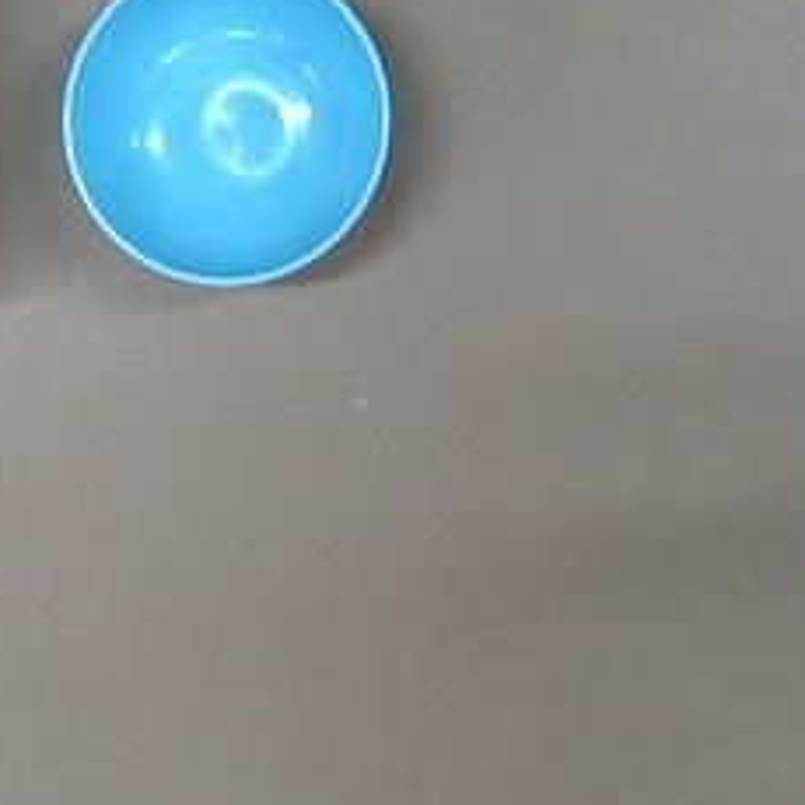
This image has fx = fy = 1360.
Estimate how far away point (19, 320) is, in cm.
62.9
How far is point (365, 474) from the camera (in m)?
0.62
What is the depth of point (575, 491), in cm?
61.8
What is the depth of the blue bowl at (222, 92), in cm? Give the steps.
Real span ~ 13.8 cm
Opposite edges: (64, 120), (390, 120)
Span in the image = 390 - 64 = 326 px
Depth = focal length * real span / span in the image = 1360 * 13.8 / 326 = 57.6 cm
